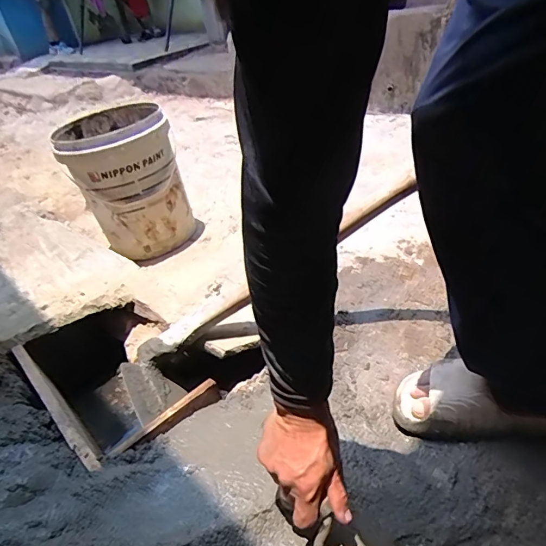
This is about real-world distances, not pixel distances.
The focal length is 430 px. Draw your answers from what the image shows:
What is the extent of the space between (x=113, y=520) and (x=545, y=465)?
1.923ft

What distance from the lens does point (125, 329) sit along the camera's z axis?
1039mm

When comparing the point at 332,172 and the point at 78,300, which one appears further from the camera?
the point at 78,300

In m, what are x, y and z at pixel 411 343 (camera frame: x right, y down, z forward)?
(0.256, 0.131, 0.780)

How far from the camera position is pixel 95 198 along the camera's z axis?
3.992ft

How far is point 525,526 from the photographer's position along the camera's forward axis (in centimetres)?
51.0

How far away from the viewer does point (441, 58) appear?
0.443 m

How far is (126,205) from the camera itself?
4.057 feet

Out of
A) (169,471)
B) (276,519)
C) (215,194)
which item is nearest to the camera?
(276,519)

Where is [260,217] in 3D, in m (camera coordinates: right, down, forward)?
(-0.010, -0.042, 0.343)

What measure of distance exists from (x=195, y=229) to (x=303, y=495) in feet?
3.579

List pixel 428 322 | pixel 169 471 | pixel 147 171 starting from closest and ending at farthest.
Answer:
pixel 169 471 < pixel 428 322 < pixel 147 171

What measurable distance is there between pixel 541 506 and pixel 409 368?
27.2 centimetres

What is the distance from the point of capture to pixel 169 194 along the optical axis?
129.3 cm

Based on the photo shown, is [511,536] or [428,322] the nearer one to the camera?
[511,536]

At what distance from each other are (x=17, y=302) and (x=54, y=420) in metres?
0.370

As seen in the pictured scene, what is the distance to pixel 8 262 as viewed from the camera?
119.9 centimetres

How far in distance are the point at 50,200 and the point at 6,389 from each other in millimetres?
1340

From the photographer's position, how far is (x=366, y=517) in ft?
1.763

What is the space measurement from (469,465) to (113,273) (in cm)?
86.8

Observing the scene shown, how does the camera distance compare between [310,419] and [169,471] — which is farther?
[169,471]

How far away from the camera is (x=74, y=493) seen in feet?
1.883

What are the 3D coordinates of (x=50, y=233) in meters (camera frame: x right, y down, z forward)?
(-0.666, -0.114, 1.335)
